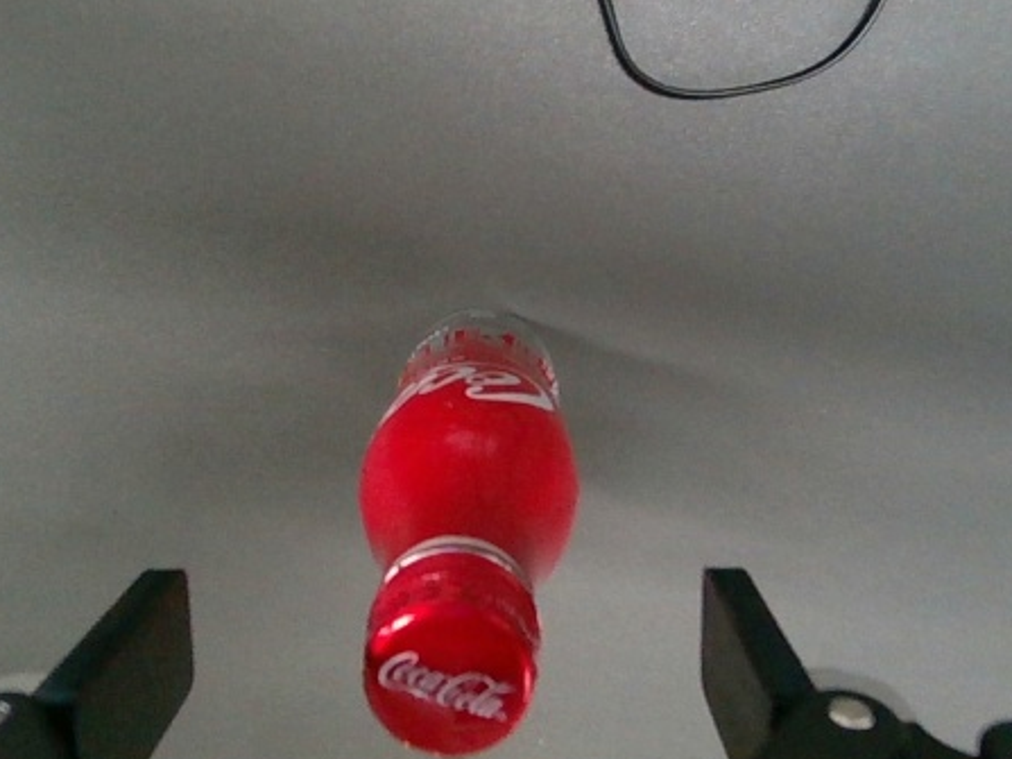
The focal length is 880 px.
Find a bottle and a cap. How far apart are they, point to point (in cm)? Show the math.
Bottle: pixel (467, 479), depth ≈ 17.4 cm
Cap: pixel (451, 646), depth ≈ 12.9 cm
Gap across the image ≈ 1.5 cm
Depth gap = 17.4 − 12.9 = 4.5 cm
Total distance = √(gap across the image² + depth gap²) = √(1.5² + 4.5²) = 4.7 cm
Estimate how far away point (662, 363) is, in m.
0.31
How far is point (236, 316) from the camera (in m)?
0.31
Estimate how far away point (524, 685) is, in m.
0.13
